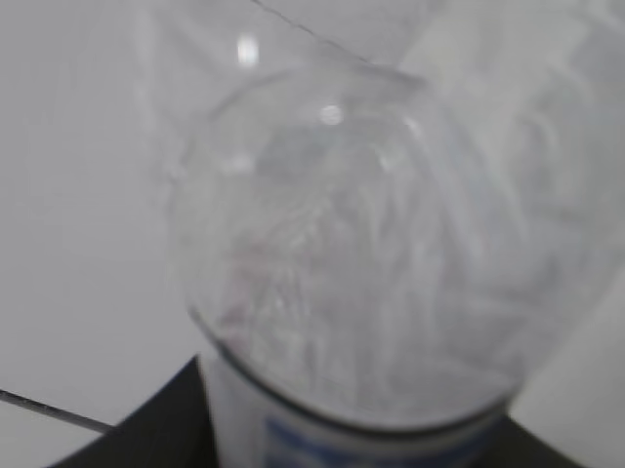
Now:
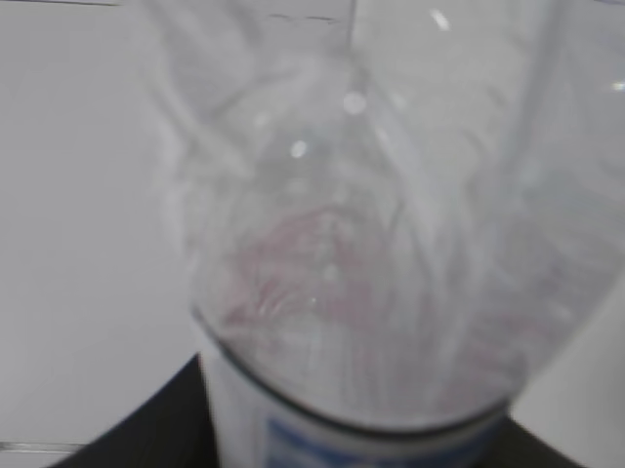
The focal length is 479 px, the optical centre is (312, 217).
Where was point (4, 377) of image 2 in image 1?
out of view
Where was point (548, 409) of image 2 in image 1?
out of view
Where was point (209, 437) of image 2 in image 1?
on the gripper
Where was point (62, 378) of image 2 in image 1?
out of view
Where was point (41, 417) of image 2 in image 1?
out of view
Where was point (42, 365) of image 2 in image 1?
out of view
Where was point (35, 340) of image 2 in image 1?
out of view
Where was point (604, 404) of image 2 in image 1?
out of view
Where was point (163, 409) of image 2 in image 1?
on the gripper
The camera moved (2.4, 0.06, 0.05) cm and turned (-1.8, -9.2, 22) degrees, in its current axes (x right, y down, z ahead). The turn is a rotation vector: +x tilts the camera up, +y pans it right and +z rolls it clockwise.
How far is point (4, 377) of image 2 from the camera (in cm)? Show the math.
In image 1: out of view, so can't triangulate
Estimated depth: about 34.2 cm
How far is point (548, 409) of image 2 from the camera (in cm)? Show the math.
In image 1: out of view, so can't triangulate
Estimated depth: about 30.1 cm
